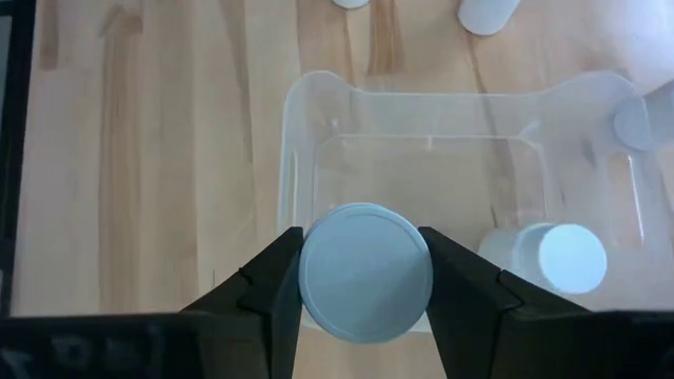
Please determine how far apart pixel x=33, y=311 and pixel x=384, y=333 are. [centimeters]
28.9 centimeters

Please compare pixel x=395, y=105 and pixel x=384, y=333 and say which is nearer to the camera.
Pixel x=384, y=333

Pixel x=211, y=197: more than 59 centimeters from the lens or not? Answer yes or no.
No

